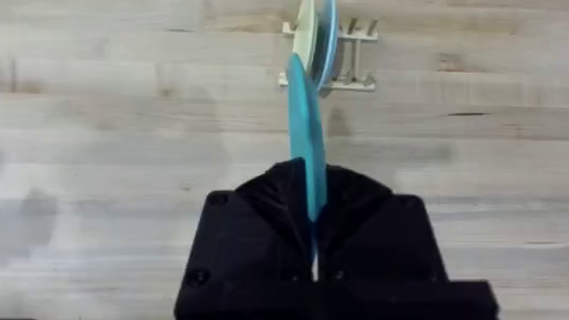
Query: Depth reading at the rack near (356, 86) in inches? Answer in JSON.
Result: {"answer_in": 19.5}
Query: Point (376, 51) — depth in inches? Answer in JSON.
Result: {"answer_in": 20.1}
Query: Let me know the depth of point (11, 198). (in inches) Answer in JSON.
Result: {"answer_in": 20.6}
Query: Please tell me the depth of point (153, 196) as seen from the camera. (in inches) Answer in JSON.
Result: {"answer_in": 20.4}
